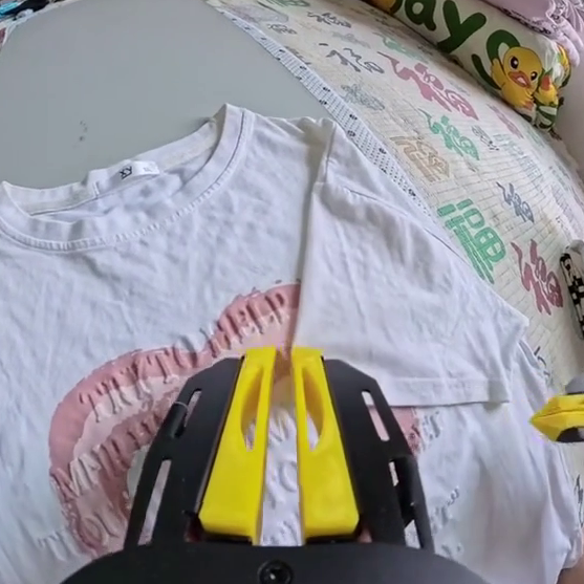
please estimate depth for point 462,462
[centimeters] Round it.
About 19 centimeters from the camera.
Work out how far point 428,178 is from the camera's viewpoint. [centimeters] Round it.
About 35 centimeters.
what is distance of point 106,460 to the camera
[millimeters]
The depth is 134 millimeters.
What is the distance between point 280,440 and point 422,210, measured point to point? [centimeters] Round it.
The distance is about 27 centimeters.
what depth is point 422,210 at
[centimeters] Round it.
Point 422,210 sits about 30 centimeters away.
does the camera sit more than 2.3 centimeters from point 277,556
Yep
